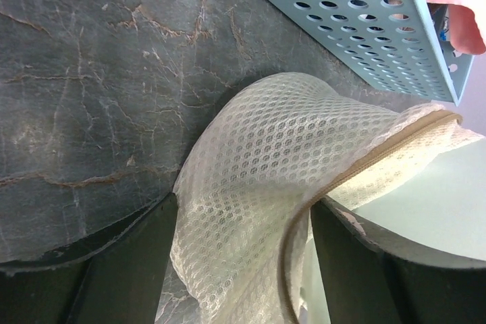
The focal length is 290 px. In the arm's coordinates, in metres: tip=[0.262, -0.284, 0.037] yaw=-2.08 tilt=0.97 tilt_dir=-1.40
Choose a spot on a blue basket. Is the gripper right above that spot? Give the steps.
Blue basket: pixel (380, 34)
Where the gripper would land: (241, 199)
Gap right in the picture ≈ 0.085 m
Gap up in the picture ≈ 0.081 m
Picture right, in the arm's axes = (cos(yaw), sin(yaw)) = (cos(-2.08), sin(-2.08)) = (-0.487, -0.873)
Picture up, in the arm's axes = (-sin(yaw), cos(yaw)) = (0.873, -0.487)
Move = gap right × picture right + gap up × picture up = 0.085 × (-0.487, -0.873) + 0.081 × (0.873, -0.487) = (0.029, -0.114) m
Goal = tip + move = (0.262, -0.284) + (0.029, -0.114) = (0.291, -0.398) m
Length of the move = √(0.029² + (-0.114)²) = 0.118 m
Lined up (within 0.02 m)? 0.118 ≥ 0.02, so no
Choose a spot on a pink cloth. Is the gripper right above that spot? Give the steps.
Pink cloth: pixel (477, 16)
Where the gripper would land: (241, 199)
Gap right in the picture ≈ 0.191 m
Gap up in the picture ≈ 0.097 m
Picture right, in the arm's axes = (cos(yaw), sin(yaw)) = (cos(-2.08), sin(-2.08)) = (-0.487, -0.873)
Picture up, in the arm's axes = (-sin(yaw), cos(yaw)) = (0.873, -0.487)
Move = gap right × picture right + gap up × picture up = 0.191 × (-0.487, -0.873) + 0.097 × (0.873, -0.487) = (-0.008, -0.214) m
Goal = tip + move = (0.262, -0.284) + (-0.008, -0.214) = (0.254, -0.498) m
Length of the move = √((-0.008)² + (-0.214)²) = 0.214 m
Lined up (within 0.02 m)? 0.214 ≥ 0.02, so no
